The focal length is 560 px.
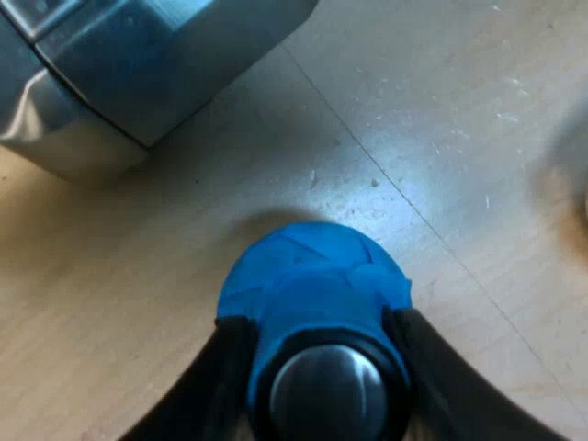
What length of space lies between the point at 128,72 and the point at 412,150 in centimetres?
9.3

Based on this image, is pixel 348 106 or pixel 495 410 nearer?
pixel 495 410

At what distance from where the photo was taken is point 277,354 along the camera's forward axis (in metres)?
0.084

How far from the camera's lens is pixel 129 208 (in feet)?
0.557

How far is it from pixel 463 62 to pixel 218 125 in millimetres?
79

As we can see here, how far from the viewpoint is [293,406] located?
0.083 metres

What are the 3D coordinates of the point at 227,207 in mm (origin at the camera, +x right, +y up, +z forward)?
(-23, 8, 172)

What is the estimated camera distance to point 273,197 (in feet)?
0.569

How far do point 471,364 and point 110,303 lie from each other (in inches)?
4.61

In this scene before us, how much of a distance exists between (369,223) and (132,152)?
0.246 ft

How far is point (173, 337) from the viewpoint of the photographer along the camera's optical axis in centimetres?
17.4

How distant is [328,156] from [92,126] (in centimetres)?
7.4

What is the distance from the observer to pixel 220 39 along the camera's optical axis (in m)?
0.130

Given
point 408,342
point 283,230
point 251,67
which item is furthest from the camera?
point 251,67

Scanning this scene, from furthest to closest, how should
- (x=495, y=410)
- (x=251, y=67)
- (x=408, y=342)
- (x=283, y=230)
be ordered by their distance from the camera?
(x=251, y=67) → (x=283, y=230) → (x=408, y=342) → (x=495, y=410)

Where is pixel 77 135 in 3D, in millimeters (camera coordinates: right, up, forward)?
(-49, 22, 123)

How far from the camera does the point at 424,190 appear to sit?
0.178 metres

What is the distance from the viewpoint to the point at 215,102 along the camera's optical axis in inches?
6.67

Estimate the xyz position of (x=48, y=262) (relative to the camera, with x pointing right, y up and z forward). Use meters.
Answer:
(-0.076, -0.008, 0.169)

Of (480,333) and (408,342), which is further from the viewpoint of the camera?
(480,333)

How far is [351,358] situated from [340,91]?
0.359 ft

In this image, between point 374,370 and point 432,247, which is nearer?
point 374,370

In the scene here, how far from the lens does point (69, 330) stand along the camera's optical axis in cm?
17.1
